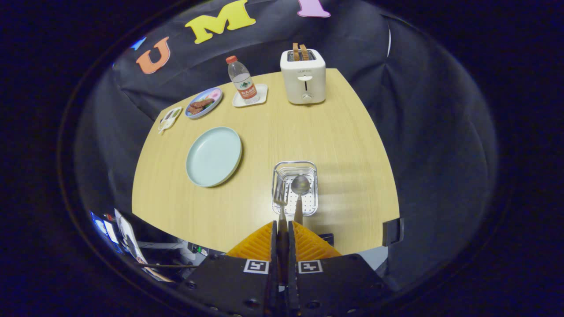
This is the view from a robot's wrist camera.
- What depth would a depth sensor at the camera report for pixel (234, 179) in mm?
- 359 millimetres
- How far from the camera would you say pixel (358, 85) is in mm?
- 700 millimetres
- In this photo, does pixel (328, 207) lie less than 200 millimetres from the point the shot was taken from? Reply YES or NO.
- NO
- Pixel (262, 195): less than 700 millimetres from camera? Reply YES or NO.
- YES
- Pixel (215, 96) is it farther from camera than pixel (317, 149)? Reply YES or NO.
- YES
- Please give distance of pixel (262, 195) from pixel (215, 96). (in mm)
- 564 millimetres
